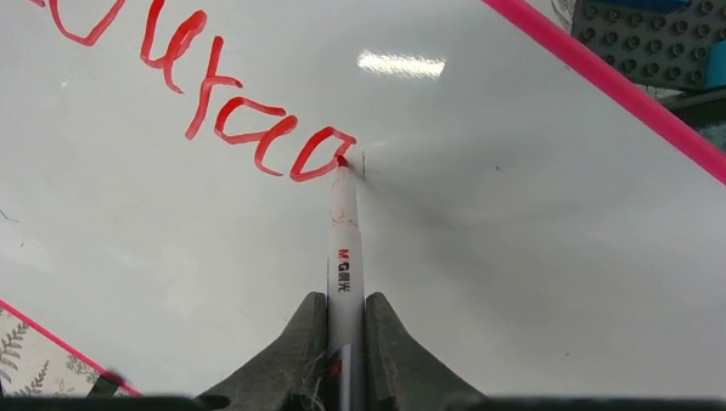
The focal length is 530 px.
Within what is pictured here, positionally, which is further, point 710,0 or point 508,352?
point 710,0

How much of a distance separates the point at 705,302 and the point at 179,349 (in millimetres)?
244

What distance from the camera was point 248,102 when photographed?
18.0cm

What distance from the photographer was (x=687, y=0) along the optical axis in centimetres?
35.9

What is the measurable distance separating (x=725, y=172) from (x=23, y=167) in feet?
0.911

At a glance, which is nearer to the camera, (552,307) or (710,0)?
(552,307)

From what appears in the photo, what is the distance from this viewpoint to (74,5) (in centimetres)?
18.4

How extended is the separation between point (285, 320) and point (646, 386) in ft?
0.483

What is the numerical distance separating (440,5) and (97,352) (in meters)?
0.291

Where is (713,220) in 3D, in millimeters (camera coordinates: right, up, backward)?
(100, -4, -151)

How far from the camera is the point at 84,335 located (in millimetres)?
310

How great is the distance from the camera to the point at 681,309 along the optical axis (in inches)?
6.65

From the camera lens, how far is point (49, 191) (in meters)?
0.248

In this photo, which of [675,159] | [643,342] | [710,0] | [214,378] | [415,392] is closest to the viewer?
[415,392]

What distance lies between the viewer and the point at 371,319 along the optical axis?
4.69 inches

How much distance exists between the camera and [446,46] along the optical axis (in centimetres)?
14.7

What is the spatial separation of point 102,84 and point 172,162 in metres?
0.038

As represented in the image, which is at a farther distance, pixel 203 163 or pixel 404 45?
pixel 203 163

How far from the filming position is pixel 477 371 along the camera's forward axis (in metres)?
0.210

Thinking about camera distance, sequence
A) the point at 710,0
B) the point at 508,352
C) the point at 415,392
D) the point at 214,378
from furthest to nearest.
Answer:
1. the point at 710,0
2. the point at 214,378
3. the point at 508,352
4. the point at 415,392

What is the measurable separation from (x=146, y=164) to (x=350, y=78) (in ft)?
0.336

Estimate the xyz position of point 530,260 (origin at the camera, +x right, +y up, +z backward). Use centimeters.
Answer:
(5.6, -1.9, -17.5)

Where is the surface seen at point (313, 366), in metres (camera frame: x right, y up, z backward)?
(-0.009, -0.029, -0.092)
